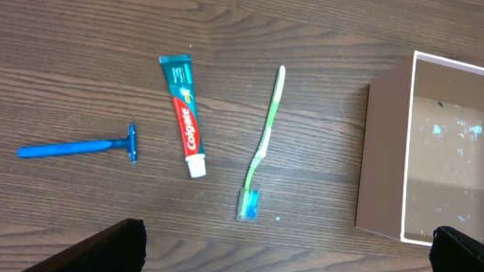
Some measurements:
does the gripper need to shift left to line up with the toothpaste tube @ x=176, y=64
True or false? true
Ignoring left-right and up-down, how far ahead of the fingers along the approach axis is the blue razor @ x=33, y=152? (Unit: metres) roughly 0.188 metres
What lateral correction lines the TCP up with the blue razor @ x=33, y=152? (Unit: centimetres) left: 25.5 centimetres
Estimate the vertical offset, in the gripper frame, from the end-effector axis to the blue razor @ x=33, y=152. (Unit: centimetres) down: 8.0 centimetres
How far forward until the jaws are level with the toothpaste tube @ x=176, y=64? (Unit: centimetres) roughly 27.6 centimetres
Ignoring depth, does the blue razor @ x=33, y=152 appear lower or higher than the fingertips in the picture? higher
